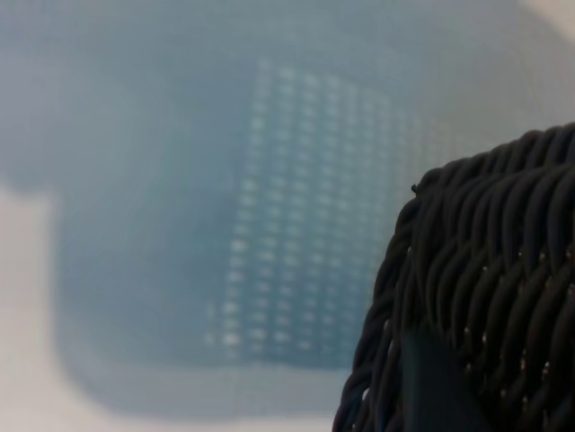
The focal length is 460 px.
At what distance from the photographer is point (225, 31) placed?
24.7 cm

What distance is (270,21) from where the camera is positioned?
0.26m
